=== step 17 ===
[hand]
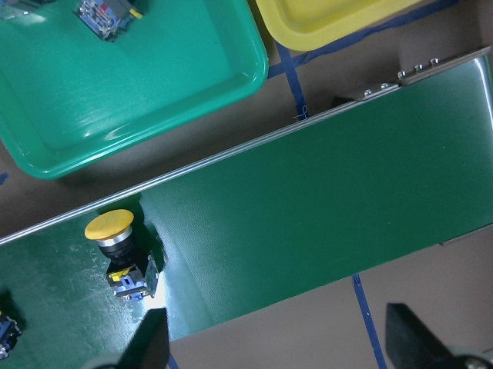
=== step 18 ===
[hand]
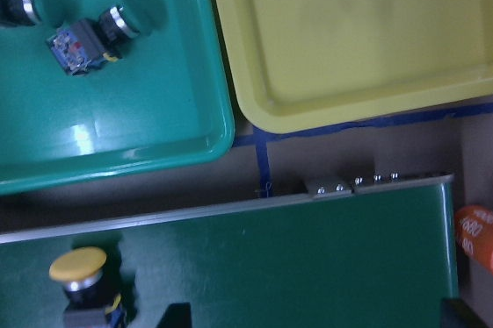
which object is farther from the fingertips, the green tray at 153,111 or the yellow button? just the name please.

the green tray

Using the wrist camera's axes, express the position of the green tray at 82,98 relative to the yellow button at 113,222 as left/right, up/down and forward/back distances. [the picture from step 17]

left 4.9 cm / up 11.3 cm / forward 5.1 cm

